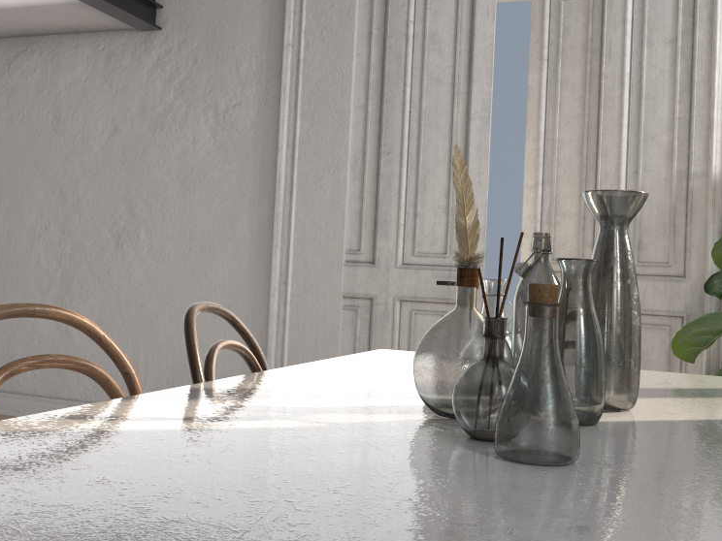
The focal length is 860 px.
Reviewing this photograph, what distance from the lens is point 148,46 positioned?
17.2ft

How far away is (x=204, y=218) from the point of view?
16.7 ft

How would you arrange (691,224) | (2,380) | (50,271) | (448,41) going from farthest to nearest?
(50,271) → (448,41) → (691,224) → (2,380)

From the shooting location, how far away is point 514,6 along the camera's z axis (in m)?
42.3

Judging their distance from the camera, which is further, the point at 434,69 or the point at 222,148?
the point at 222,148

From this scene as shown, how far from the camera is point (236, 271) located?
500 centimetres

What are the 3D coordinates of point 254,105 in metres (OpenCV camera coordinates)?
(-0.62, -0.97, 4.99)

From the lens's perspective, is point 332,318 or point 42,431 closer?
point 42,431

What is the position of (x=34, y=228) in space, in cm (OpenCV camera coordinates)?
(-210, -27, 550)

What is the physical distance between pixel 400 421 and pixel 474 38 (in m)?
3.66

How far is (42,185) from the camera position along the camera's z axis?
18.0ft

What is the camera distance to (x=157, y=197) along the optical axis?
17.0 ft

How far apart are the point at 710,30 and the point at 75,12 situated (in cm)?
348

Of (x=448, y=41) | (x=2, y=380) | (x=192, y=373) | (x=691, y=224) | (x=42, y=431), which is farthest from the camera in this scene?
(x=448, y=41)

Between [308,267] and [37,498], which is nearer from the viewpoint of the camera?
[37,498]

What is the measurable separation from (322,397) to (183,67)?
408 centimetres

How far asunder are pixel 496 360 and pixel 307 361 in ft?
12.2

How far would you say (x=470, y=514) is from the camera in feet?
2.57

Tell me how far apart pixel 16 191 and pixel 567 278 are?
496 centimetres

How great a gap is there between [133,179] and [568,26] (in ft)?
8.91

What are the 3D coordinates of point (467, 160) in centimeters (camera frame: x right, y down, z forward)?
(57, -59, 459)

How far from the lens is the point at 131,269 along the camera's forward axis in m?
5.24

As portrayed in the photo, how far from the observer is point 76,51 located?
543 cm
